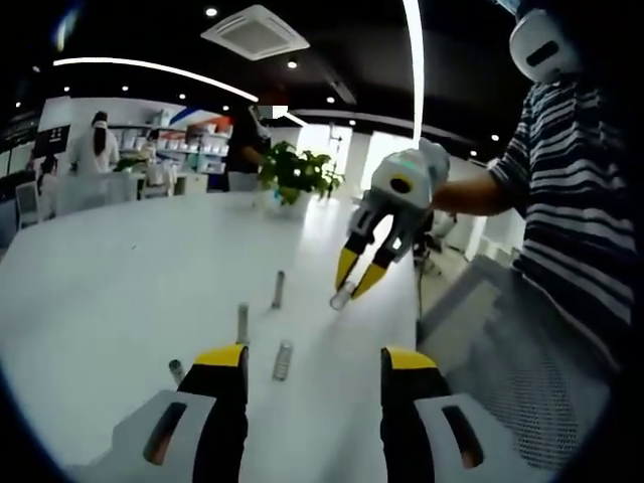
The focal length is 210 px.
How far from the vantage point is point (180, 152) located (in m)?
3.658

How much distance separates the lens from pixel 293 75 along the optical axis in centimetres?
313.0

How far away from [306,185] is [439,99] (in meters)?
3.692

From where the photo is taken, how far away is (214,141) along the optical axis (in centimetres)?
398.8

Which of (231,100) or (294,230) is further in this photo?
(231,100)

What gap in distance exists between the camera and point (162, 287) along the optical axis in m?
0.278

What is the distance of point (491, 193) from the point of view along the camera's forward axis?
29.7 centimetres

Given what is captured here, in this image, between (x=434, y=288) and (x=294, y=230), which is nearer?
(x=294, y=230)

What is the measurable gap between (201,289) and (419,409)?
34.0 cm

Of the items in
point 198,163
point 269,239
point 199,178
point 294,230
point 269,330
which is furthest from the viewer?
point 198,163

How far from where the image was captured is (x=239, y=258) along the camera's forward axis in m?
0.447

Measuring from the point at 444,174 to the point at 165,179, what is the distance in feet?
9.576

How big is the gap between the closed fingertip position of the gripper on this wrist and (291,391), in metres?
0.111

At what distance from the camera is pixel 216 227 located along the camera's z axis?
2.001 ft

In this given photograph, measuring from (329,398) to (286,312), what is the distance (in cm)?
15.3

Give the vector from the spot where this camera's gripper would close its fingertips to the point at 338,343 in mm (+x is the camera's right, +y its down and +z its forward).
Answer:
(23, 66, 149)

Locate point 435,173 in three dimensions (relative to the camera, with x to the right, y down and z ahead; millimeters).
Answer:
(124, -81, 193)

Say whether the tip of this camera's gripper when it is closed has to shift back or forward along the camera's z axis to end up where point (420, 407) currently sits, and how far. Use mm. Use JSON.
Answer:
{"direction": "back", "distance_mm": 63}

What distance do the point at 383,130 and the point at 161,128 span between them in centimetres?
524.7

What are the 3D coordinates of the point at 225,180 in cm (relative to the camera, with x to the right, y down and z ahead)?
(-69.8, -51.9, 143.7)

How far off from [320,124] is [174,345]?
6.027 m

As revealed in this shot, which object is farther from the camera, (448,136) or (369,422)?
(448,136)

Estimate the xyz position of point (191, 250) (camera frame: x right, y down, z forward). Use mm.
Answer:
(-291, 1, 427)

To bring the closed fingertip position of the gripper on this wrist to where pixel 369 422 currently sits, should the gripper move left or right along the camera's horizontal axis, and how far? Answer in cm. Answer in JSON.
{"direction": "right", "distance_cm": 4.6}

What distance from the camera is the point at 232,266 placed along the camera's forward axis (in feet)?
1.327

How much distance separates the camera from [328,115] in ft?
15.240

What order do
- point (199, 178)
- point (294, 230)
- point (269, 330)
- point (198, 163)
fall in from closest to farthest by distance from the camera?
point (269, 330) → point (294, 230) → point (199, 178) → point (198, 163)
